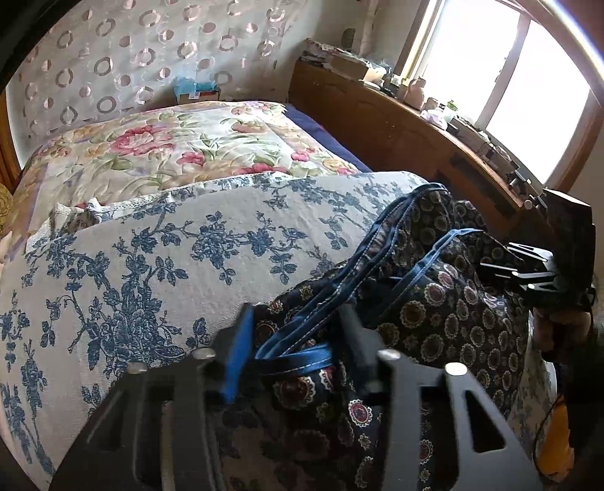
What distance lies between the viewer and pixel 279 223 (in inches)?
6.85

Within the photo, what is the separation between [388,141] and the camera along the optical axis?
3.888 feet

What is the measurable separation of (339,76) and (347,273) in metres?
1.687

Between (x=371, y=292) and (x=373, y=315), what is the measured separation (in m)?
0.013

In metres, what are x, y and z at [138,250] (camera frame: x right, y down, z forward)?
(-0.103, -0.002, 0.127)

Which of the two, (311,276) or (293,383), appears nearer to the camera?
(293,383)

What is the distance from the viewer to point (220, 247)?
0.147 meters

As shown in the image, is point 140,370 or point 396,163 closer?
point 140,370

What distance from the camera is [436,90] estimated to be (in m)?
1.092

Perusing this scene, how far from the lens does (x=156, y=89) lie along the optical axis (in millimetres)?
1098

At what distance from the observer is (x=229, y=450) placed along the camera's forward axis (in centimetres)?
7.7

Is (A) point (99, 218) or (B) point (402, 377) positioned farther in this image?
(A) point (99, 218)

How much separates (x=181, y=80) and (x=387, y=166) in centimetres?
151.4

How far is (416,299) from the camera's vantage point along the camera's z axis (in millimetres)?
118

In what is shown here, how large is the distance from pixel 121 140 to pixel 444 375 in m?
1.039

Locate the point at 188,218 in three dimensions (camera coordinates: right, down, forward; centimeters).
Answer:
(-7.7, -2.6, 15.4)

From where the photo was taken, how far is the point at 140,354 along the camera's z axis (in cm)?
9.3

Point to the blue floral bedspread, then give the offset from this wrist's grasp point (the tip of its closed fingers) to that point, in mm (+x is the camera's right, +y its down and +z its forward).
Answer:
[150, 264], offset (-90, -28, -6)

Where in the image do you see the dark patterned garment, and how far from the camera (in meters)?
[433,302], 0.117 meters
